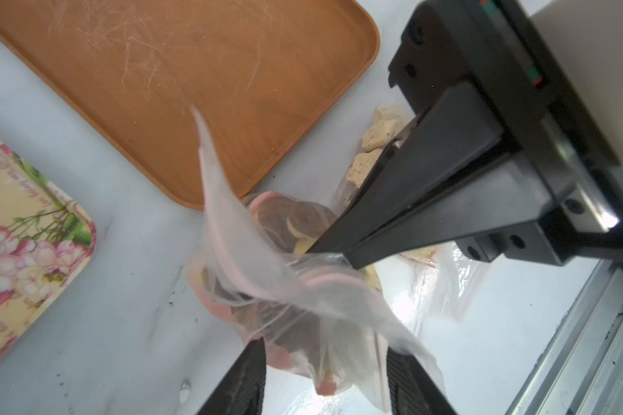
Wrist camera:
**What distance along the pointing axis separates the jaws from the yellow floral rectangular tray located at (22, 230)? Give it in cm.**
7.0

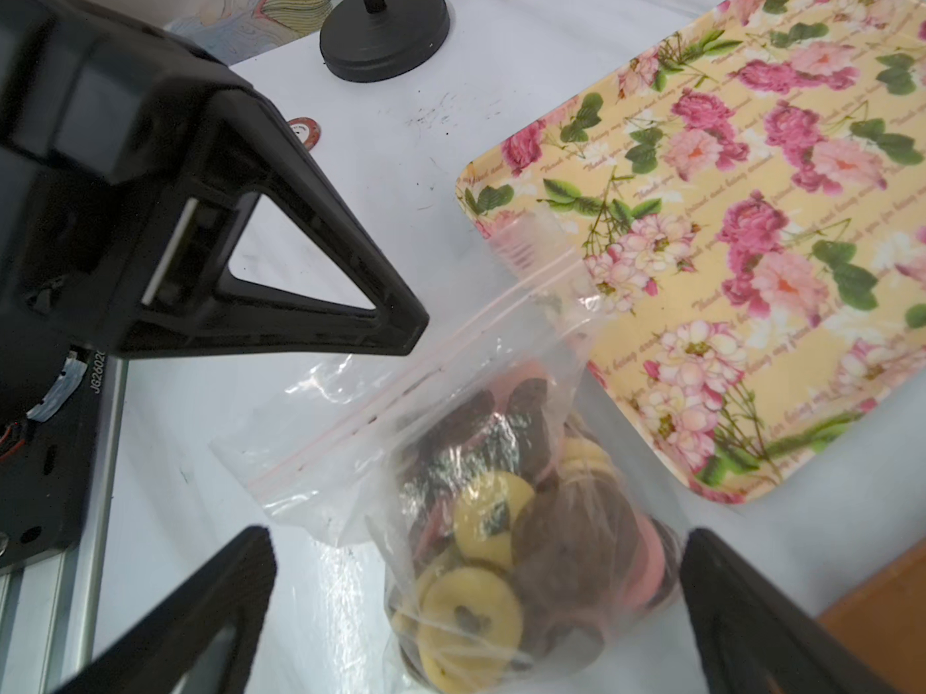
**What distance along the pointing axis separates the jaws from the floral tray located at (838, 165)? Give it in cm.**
18.2

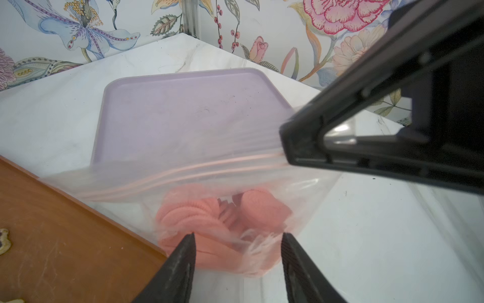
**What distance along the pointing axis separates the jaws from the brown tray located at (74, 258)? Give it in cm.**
3.1

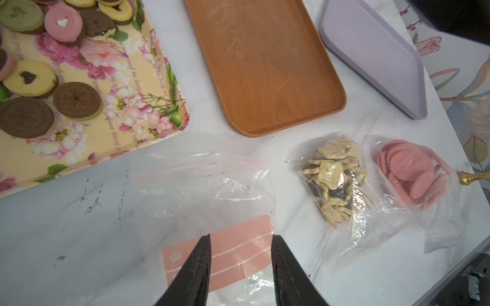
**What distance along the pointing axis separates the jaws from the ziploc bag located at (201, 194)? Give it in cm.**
7.3

